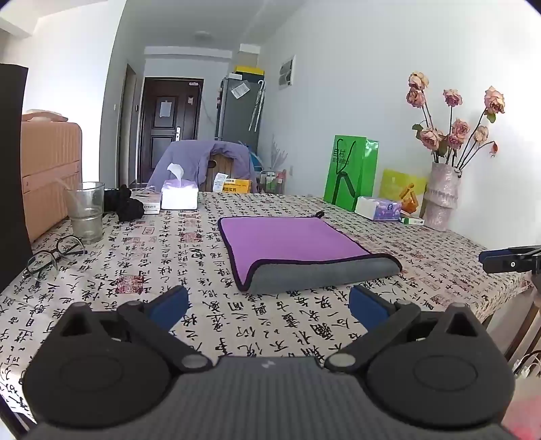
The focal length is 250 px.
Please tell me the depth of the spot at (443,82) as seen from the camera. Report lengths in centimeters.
73.4 centimeters.
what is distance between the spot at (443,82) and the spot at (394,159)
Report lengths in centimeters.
45.7 centimeters.
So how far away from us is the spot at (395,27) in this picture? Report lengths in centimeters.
91.3 centimeters.
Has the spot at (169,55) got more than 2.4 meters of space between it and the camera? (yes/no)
Yes.
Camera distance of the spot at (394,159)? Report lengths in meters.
1.081 meters.
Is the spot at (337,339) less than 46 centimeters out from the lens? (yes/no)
Yes.
